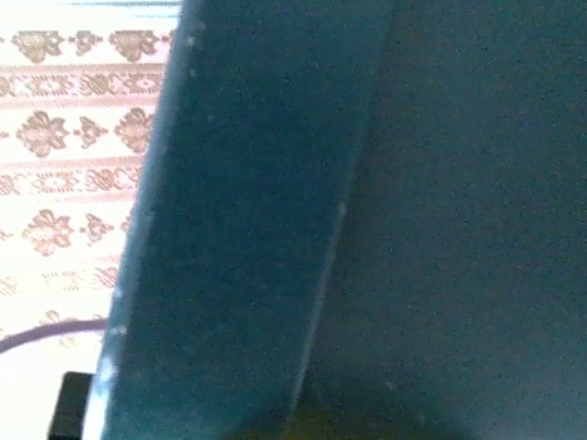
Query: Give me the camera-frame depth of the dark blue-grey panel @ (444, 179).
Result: about 49 millimetres
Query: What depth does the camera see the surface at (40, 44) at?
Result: about 708 millimetres
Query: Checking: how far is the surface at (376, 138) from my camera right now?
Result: about 47 millimetres
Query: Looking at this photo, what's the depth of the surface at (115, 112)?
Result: about 720 millimetres
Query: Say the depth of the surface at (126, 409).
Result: about 51 millimetres
